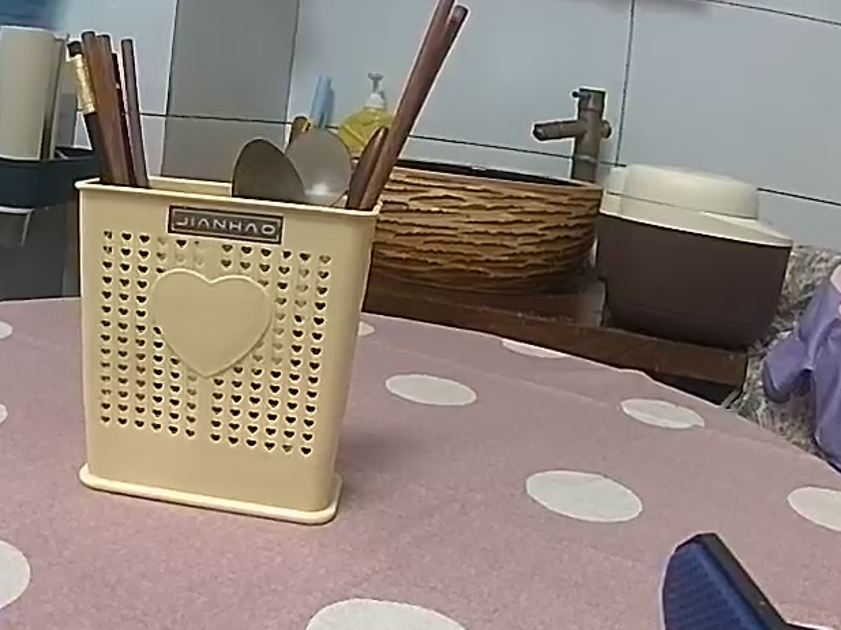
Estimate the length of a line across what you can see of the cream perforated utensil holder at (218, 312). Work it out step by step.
Actual span: about 13.1 cm
Edge pixels: (81, 329), (350, 365)
Span in pixels = sqrt((350 - 81)^2 + (365 - 329)^2) = 271 px
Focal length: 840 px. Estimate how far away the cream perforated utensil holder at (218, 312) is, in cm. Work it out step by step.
Distance = focal length * actual span / span in pixels = 840 * 13.1 / 271 = 40.6 cm
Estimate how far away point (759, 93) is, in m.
1.201
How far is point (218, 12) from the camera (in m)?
1.210
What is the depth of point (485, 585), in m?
0.357
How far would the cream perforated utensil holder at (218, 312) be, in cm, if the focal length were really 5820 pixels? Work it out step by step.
Distance = focal length * actual span / span in pixels = 5820 * 13.1 / 271 = 281.3 cm
